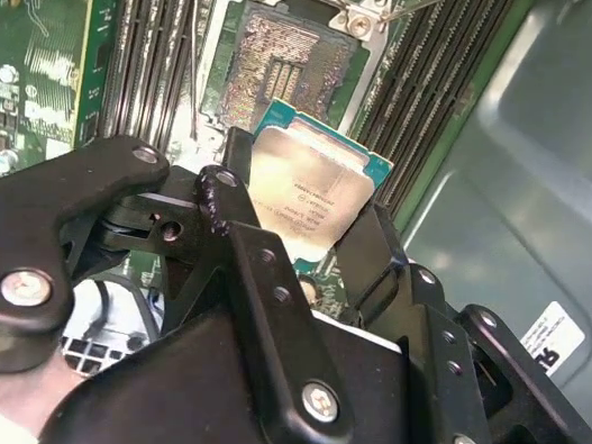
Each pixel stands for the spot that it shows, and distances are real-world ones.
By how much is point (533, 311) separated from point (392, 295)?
6.6 cm

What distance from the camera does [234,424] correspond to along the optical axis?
61mm

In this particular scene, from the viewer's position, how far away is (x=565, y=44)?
0.18m

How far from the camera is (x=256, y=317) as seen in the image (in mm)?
71

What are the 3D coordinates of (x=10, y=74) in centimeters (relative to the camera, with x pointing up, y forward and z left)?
(6.8, 19.5, 13.2)

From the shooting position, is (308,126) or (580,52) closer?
(308,126)

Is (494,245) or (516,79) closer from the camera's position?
(494,245)

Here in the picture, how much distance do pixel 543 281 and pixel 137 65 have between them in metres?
0.18

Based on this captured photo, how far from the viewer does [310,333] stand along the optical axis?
0.07 meters

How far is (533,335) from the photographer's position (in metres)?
0.15

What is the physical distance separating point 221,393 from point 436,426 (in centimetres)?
3.4

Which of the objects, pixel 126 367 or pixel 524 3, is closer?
pixel 126 367

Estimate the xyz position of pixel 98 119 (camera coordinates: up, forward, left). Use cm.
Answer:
(4.8, 20.3, 9.3)

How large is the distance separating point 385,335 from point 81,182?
7.6 cm

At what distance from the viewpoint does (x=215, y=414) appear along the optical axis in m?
0.06

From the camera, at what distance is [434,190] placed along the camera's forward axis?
0.24 metres

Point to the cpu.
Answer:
(316,192)

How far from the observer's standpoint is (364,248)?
142mm
